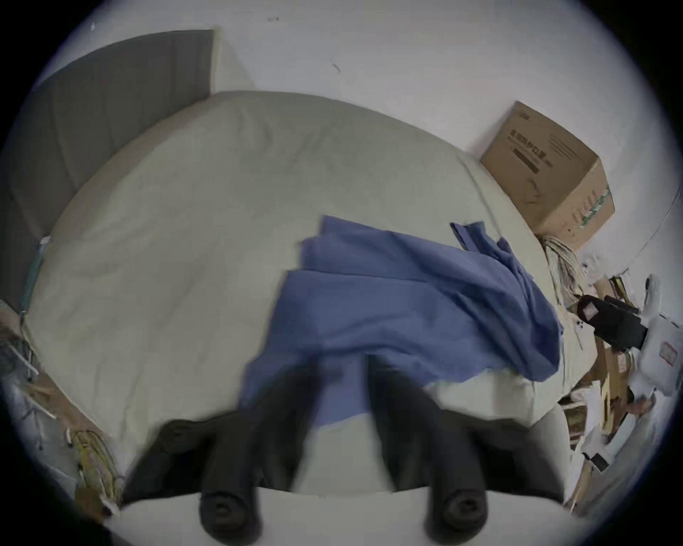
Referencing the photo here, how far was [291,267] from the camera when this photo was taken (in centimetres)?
19.8

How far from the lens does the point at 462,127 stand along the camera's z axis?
76.8 centimetres

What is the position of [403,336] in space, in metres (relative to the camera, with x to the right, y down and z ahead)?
(0.058, 0.059, 0.180)

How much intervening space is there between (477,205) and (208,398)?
0.623m

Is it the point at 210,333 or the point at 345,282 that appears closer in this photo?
the point at 210,333

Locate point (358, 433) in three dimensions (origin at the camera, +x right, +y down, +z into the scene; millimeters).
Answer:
(14, 130, 132)

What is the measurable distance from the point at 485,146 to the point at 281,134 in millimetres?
1173

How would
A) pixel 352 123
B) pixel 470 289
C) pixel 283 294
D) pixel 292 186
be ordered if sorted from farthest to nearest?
1. pixel 352 123
2. pixel 292 186
3. pixel 470 289
4. pixel 283 294

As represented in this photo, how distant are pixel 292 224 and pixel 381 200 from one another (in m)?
0.153

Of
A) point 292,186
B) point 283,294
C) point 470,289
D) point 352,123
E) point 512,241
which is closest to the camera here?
point 283,294

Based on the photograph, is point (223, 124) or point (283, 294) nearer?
point (283, 294)

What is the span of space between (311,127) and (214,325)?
486 mm

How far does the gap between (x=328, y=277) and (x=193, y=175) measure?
26.8 cm

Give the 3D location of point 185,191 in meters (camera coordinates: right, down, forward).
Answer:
(-0.218, -0.115, 0.213)

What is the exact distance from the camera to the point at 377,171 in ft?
1.163

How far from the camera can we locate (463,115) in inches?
28.05

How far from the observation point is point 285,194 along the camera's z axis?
0.252 m

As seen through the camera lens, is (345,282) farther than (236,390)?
Yes

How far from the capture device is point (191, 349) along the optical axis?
0.131 meters

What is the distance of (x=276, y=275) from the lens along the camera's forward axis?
18.9cm

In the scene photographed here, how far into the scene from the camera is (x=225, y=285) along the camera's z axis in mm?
170

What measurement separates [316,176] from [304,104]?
52.4 cm

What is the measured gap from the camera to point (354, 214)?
26.5 cm
